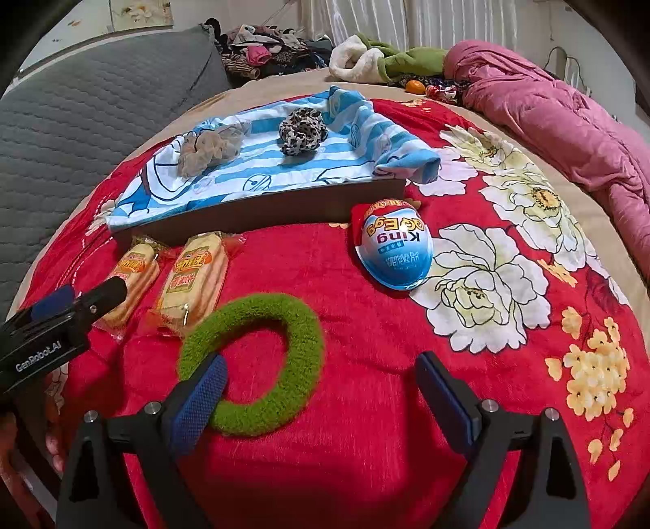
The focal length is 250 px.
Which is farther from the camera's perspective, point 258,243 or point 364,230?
point 258,243

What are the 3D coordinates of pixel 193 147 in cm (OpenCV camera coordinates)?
(-18.1, -19.2, 27.7)

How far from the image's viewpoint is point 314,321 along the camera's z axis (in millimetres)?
120

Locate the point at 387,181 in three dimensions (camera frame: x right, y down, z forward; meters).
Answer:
(0.051, -0.081, 0.181)

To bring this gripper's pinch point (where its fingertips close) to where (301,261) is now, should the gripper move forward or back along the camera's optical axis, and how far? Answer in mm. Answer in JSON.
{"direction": "forward", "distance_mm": 47}

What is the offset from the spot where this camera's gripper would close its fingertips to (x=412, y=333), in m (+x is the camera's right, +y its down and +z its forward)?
(0.049, -0.009, 0.005)

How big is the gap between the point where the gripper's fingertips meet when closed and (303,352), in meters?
0.022

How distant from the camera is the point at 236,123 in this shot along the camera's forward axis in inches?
12.52

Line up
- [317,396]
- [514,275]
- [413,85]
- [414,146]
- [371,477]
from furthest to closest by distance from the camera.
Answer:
[413,85] → [414,146] → [514,275] → [317,396] → [371,477]

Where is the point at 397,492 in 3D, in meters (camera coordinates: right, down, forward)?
(0.033, 0.093, 0.079)

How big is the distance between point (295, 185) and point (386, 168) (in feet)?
0.244

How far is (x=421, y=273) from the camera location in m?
0.146

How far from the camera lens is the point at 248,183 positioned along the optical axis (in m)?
0.260

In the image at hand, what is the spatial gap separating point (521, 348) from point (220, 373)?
0.168m

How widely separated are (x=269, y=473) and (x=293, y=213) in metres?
0.182

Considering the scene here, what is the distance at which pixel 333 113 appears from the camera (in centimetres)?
30.8

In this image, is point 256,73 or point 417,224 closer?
point 417,224

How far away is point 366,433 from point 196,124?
79.3 centimetres

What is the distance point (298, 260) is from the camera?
177 millimetres

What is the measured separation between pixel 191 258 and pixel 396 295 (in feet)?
0.480

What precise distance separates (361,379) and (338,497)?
61 mm

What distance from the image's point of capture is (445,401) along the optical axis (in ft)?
0.255

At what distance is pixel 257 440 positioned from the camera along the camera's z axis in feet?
0.326

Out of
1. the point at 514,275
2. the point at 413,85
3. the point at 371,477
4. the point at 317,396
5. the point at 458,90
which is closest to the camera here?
the point at 371,477

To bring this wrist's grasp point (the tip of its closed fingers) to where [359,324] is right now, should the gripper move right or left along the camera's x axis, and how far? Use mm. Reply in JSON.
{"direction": "right", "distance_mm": 20}

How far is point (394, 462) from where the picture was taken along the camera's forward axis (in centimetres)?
9.0
